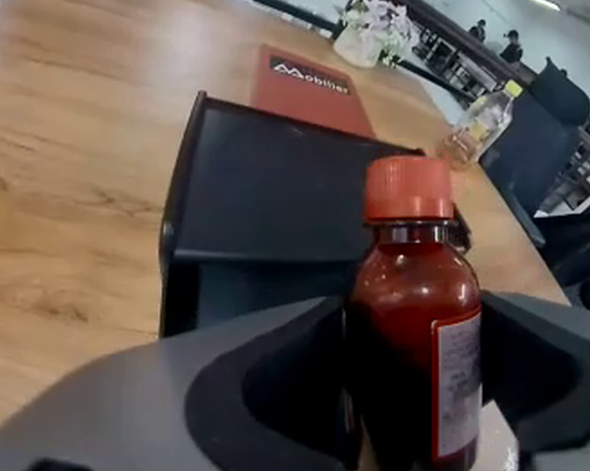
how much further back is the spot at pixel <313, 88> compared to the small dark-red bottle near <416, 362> by 29.3 centimeters
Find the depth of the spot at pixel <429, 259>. It's roughly 7.4 centimeters from the lens.
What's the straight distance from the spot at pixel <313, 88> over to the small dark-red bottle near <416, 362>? My estimate is 38.6 centimeters.
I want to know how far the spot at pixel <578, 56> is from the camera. Estimated at 252.4 centimeters.
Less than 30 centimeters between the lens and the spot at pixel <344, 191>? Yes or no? yes
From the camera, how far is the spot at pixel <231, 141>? Roughly 21.1 centimeters.
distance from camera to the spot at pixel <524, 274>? It's 33.9 centimeters away.
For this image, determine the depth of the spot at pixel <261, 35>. About 49.2 centimeters.
